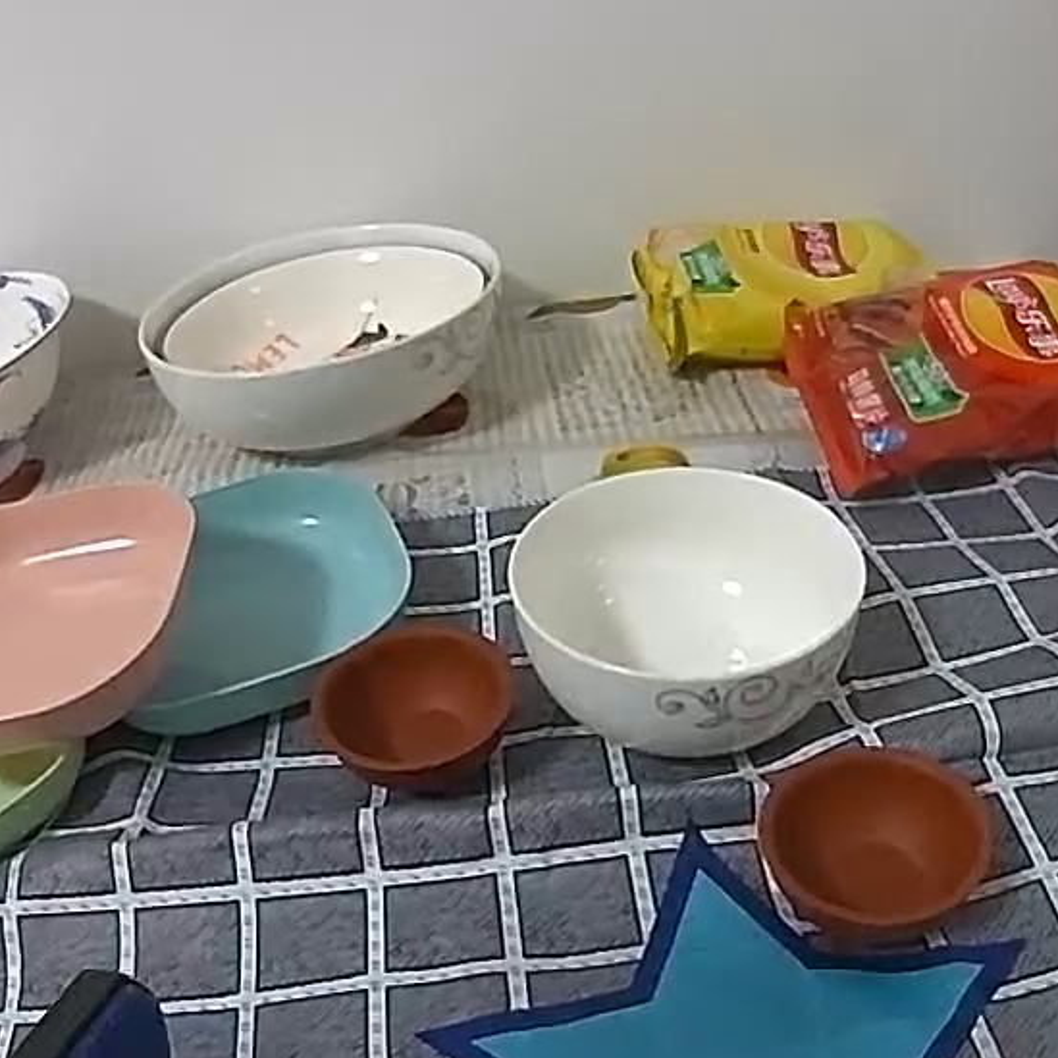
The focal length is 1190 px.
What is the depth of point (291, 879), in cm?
37.1
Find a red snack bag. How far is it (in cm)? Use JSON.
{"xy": [1026, 357], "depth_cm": 53.8}
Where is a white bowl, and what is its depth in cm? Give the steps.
Position in the image: (683, 600)
Opposite edges: (515, 612), (856, 612)
Size in the image = 856 - 515 = 341 px
Real size ~ 11.8 cm
Distance from the camera = focal length * real size / size in the image = 1190 * 11.8 / 341 = 41.2 cm
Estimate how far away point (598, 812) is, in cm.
38.2
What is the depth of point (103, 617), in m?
0.43
